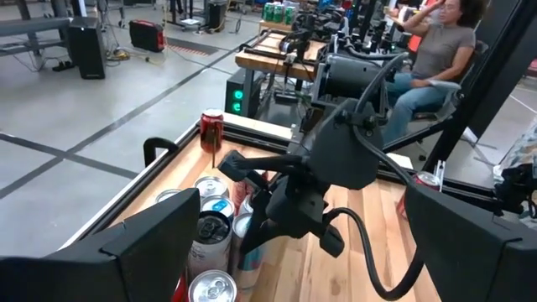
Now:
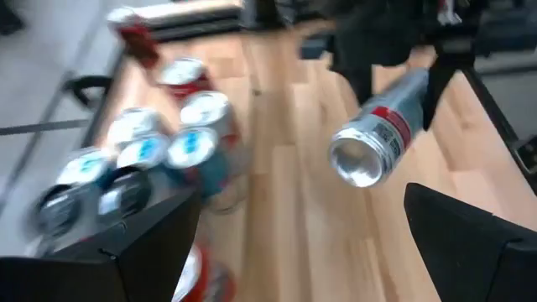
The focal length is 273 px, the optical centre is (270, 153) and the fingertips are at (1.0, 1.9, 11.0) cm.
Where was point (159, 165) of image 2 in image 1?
[227, 220]
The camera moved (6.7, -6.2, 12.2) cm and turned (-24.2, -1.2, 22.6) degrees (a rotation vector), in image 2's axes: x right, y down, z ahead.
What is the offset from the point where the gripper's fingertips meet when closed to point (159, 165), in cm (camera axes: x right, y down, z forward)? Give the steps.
Same point in image 1: (227, 220)
Lens distortion: small
Without the rotation = (227, 220) rotated by (24.2, 1.2, -22.6) degrees = (240, 116)
Parallax in x = 240 - 159 = 81 px
Pixels from centre = 240 - 270 = -30 px
Depth = (focal length * move right - pixels from centre * move ahead) / parallax = (273 * 6.7 - (-30) * 12.2) / 81 = (1829.1 - (-366)) / 81 = 2195.1 / 81 = 27.1 cm
Right of the camera = (x - centre x) * depth / focal length = (159 - 270) * 27.1 / 273 = -11.0 cm
Down from the camera = (y - centre y) * depth / focal length = (165 - 153) * 27.1 / 273 = 1.2 cm
From the fingertips = (right, down, depth) - fingertips = (-11.0, 1.2, 27.1) - (1.0, 1.9, 11.0) = (-12.0, -0.7, 16.1) cm
If I closed now, would that point be between the fingertips? no
